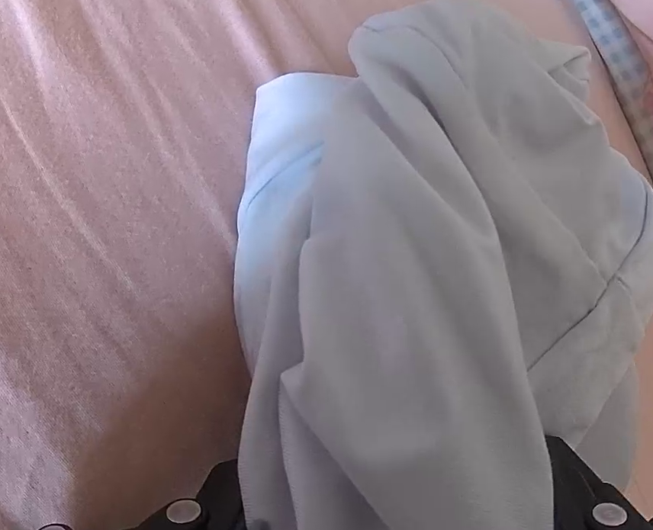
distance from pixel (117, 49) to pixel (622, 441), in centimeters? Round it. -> Approximately 18 cm.
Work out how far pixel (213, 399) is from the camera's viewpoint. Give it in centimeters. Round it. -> 11 cm.
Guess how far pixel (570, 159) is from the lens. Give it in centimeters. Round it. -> Its depth is about 12 cm.
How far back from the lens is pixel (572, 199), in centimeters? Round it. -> I'd estimate 11 cm.
